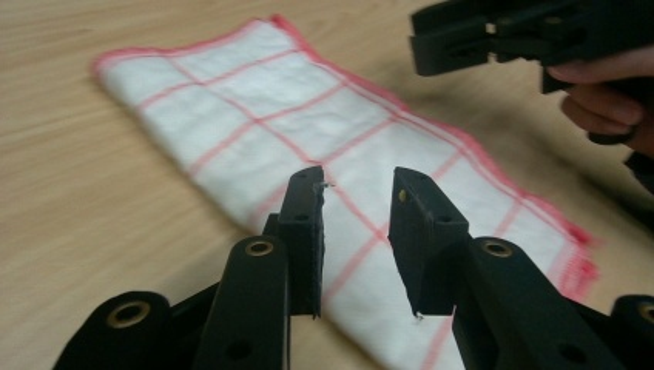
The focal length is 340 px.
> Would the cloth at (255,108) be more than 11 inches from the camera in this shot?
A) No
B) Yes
A
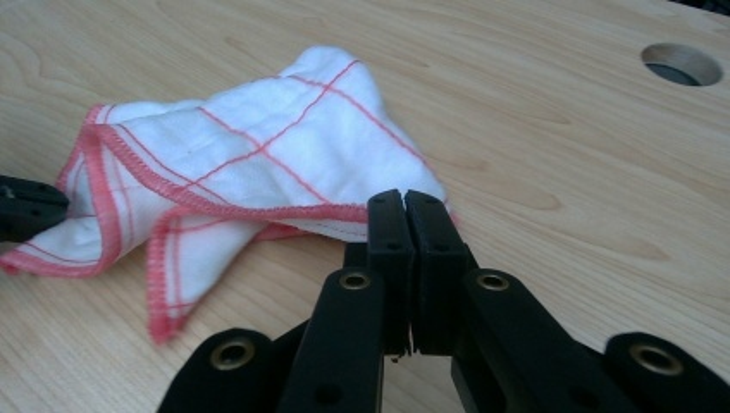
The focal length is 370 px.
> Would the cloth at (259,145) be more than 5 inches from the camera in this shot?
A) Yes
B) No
A
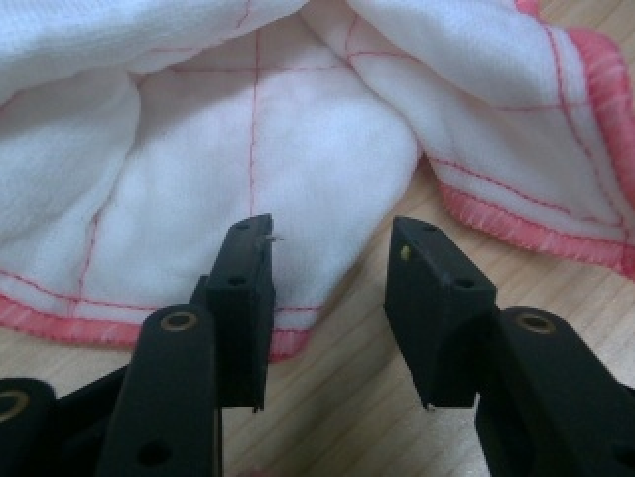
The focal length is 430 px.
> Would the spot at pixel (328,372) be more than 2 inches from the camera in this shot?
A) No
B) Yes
B
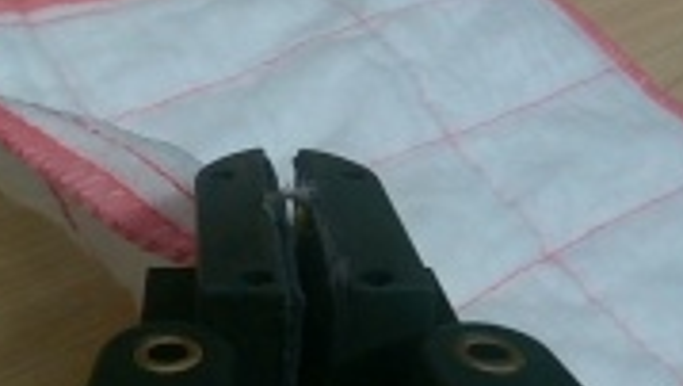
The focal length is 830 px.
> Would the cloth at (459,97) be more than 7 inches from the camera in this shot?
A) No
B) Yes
B
